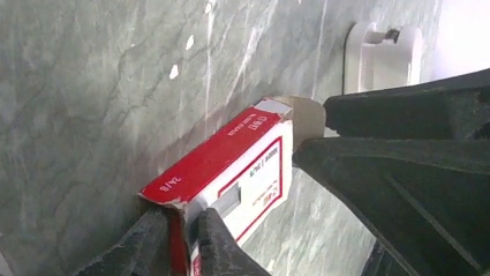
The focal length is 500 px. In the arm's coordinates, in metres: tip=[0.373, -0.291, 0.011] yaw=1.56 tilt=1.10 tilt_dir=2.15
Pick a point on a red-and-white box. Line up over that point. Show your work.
Red-and-white box: at (234, 163)
Where the gripper would land: (159, 205)
Offset right in the image: about 0.019 m
Offset up in the image: about 0.011 m
Image right, in the arm's axes = (cos(yaw), sin(yaw)) = (cos(1.56), sin(1.56)) = (0.011, 1.000)
Image up, in the arm's axes = (-sin(yaw), cos(yaw)) = (-1.000, 0.011)
Move = offset right * image right + offset up * image up = 0.019 * (0.011, 1.000) + 0.011 * (-1.000, 0.011) = (-0.011, 0.019) m
Target = tip + move = (0.373, -0.291) + (-0.011, 0.019) = (0.362, -0.272) m
Length of the move = sqrt((-0.011)^2 + 0.019^2) = 0.022 m
Already lined up (within 0.02 m)? 0.022 >= 0.02, so no
